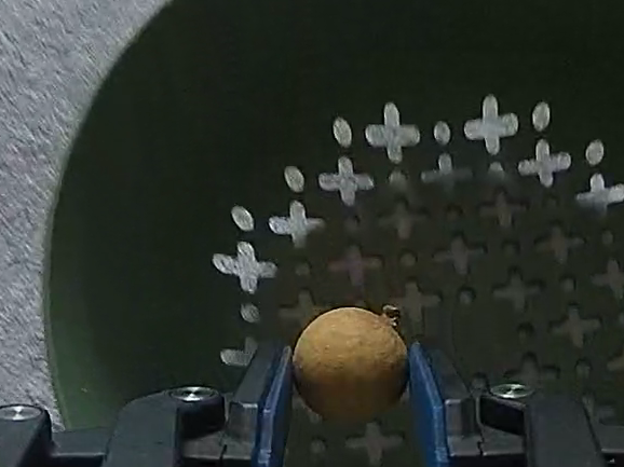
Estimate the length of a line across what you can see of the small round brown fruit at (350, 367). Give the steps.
Actual span: about 2.2 cm
Opposite edges: (347, 306), (353, 424)
Apparent span = sqrt((353 - 347)^2 + (424 - 306)^2) = 118 px
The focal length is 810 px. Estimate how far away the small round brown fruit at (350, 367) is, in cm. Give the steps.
Depth = focal length * actual span / apparent span = 810 * 2.2 / 118 = 15.1 cm
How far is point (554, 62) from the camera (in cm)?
23.4
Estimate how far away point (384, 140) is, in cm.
25.3
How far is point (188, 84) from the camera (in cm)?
19.6
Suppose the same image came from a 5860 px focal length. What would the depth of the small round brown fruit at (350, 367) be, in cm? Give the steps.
Depth = focal length * actual span / apparent span = 5860 * 2.2 / 118 = 109.3 cm
